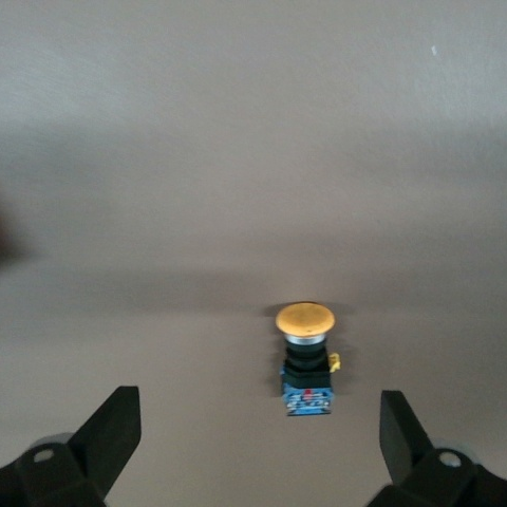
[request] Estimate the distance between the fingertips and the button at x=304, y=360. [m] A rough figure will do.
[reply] 0.12 m
